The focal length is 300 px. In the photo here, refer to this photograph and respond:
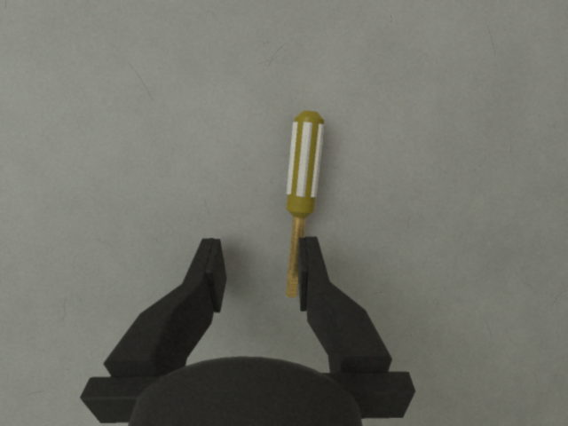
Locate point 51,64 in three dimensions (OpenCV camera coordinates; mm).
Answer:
(-83, -53, 109)

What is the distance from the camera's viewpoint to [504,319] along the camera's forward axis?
0.630 ft

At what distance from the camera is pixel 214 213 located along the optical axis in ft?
0.440

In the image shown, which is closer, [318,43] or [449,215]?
[318,43]

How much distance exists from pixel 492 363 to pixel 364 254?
128 millimetres

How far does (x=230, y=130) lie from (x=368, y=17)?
0.257 ft

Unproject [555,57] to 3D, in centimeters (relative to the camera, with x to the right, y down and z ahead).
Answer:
(14.3, -8.2, 16.1)

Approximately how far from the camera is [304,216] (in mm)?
133

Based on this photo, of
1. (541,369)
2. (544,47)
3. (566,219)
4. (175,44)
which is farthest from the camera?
(541,369)

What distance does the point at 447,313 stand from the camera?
0.589 feet

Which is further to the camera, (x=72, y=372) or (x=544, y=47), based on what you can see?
(x=544, y=47)

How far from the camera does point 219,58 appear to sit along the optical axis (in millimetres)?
122

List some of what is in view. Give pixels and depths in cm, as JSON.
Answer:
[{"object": "screwdriver", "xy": [302, 183], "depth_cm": 12.7}]

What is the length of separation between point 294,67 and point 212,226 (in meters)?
0.078

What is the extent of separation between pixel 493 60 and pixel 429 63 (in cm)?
3.8

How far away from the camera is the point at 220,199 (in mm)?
133

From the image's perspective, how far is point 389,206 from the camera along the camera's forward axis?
0.155 metres

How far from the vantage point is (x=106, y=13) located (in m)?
0.110
